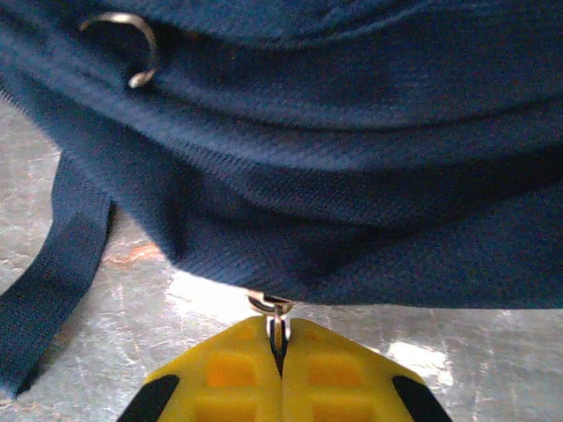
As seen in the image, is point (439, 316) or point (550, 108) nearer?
point (550, 108)

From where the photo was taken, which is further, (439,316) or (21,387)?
(21,387)

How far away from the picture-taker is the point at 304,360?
0.069 meters

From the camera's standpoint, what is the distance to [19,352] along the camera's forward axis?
0.458 feet

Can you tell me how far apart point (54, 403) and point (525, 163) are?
0.667 ft

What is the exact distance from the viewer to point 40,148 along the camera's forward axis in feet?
0.466

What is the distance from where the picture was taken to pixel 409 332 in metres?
0.112

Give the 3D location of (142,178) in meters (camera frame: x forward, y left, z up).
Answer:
(0.093, 0.039, 0.008)

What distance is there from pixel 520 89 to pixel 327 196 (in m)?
0.050

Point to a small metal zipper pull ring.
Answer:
(268, 307)

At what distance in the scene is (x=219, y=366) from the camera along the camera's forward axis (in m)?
0.070

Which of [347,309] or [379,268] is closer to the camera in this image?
[379,268]

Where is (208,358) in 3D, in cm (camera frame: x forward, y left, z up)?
(7.0, 1.6, -3.1)

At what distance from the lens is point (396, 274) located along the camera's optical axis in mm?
83

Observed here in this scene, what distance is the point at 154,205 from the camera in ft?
0.305

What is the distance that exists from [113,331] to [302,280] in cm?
10.2

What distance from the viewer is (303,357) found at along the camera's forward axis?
2.77 inches

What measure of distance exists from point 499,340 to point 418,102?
79 mm
